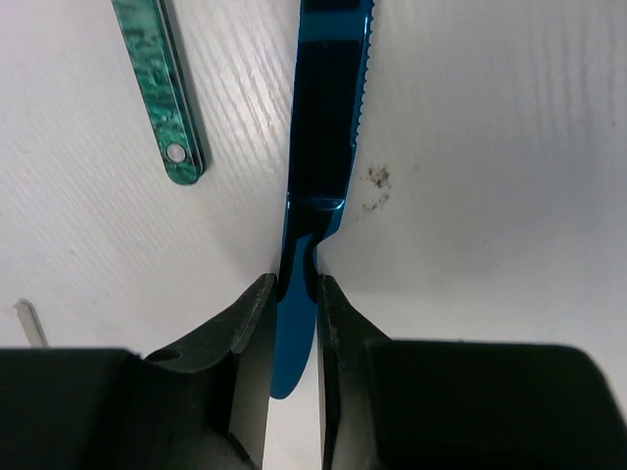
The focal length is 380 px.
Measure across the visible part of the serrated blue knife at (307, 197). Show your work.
True size ~ 1.8 cm
Endpoints: (287, 196), (344, 201)
Size in pixels = sqrt((344 - 287)**2 + (201 - 196)**2) = 57 px
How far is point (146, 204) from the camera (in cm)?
14.1
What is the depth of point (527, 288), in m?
0.139
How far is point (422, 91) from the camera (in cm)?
10.8
